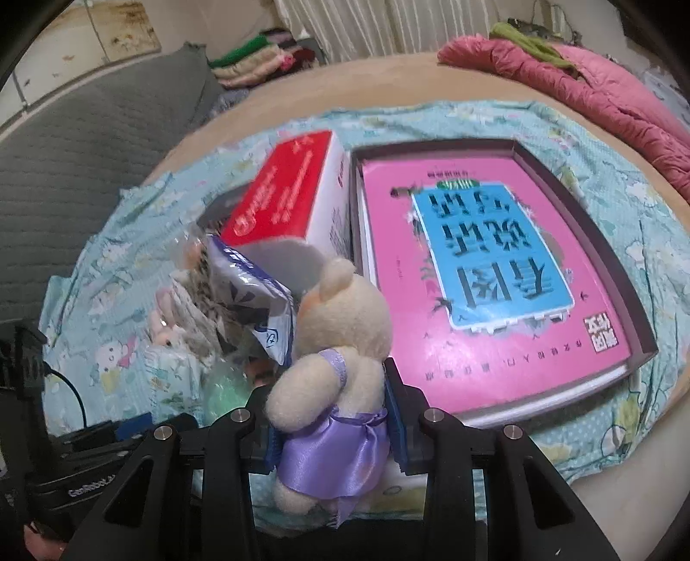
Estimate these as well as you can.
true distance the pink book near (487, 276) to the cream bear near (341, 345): 6.0 in.
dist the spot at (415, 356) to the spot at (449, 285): 2.5 in.
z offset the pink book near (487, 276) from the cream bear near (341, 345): 3.7 in.
